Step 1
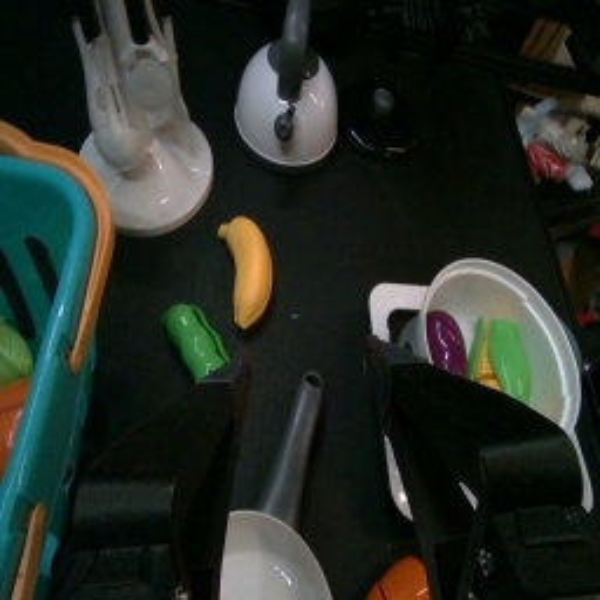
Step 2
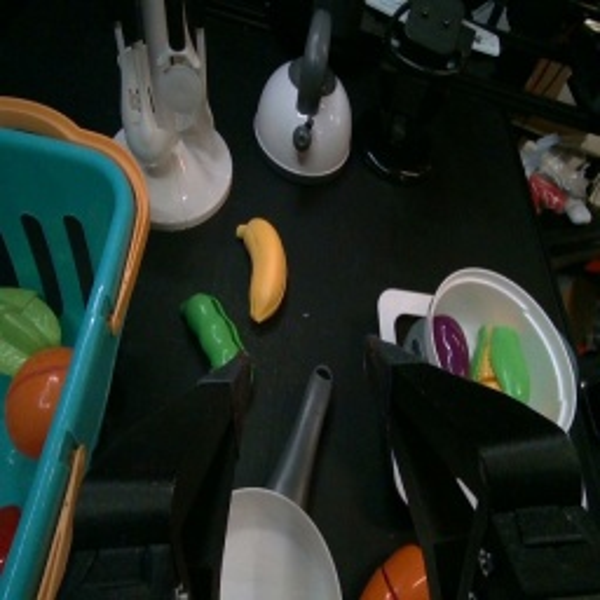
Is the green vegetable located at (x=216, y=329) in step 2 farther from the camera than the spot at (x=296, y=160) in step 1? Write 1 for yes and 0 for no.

0

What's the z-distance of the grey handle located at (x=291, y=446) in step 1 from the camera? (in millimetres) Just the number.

261

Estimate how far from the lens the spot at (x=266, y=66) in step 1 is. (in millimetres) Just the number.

355

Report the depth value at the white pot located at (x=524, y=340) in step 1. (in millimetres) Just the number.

276

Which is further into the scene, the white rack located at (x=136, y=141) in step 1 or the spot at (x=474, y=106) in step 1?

spot at (x=474, y=106) in step 1

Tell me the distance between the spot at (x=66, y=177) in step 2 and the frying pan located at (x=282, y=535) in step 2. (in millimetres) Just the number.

223

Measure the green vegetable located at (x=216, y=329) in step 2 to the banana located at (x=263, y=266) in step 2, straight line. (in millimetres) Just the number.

61

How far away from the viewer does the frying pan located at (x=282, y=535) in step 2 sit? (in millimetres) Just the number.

254

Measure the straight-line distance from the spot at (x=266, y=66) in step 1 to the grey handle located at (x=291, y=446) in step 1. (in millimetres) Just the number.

268

